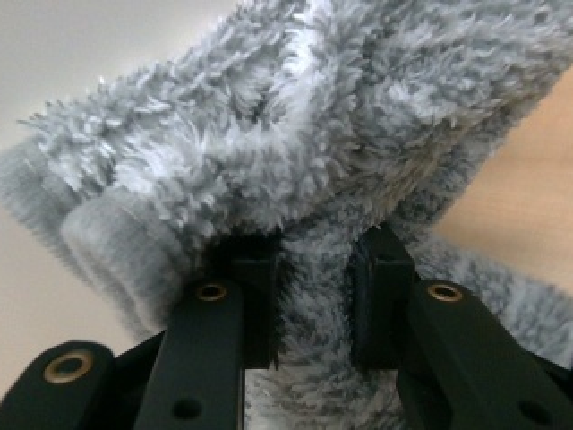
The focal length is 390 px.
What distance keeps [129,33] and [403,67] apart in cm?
26.9

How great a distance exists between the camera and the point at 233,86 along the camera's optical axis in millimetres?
73

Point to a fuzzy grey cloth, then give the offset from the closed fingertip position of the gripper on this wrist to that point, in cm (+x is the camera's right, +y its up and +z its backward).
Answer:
(317,135), offset (0.3, 2.1, 4.3)

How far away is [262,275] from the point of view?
0.074 meters

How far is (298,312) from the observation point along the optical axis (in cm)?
8.1

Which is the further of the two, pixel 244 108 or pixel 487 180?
pixel 487 180

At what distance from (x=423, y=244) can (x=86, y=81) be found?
0.831 feet

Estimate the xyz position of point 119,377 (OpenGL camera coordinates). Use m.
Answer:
(-0.027, -0.026, -0.060)

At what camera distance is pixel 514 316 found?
91mm

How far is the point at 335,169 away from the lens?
73mm

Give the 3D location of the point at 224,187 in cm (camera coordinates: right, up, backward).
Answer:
(-1.1, 0.5, -7.0)

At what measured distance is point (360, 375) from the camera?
0.085 metres

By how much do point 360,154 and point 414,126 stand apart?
0.011 metres

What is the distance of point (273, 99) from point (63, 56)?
0.288 m

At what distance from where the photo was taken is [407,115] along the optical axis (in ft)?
0.241

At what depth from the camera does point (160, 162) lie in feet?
0.230

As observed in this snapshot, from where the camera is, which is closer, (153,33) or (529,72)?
(529,72)
